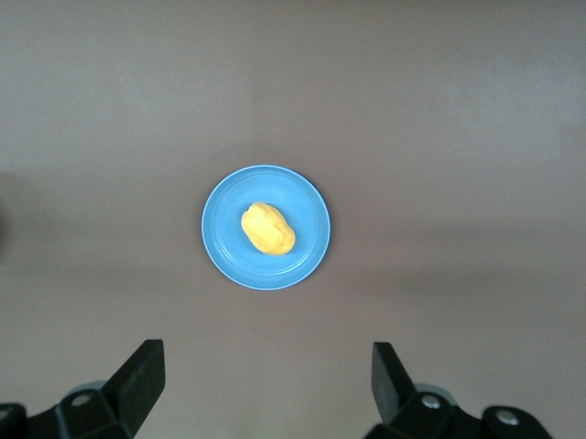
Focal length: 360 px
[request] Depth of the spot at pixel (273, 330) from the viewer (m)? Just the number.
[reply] 0.603
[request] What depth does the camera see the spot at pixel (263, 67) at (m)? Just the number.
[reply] 0.524
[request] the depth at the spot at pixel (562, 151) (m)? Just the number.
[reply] 0.531
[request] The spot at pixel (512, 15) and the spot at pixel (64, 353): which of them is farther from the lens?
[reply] spot at pixel (64, 353)
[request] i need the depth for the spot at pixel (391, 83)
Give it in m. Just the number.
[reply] 0.522
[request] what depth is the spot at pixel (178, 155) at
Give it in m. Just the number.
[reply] 0.554
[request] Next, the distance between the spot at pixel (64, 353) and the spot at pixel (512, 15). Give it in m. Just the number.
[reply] 0.904
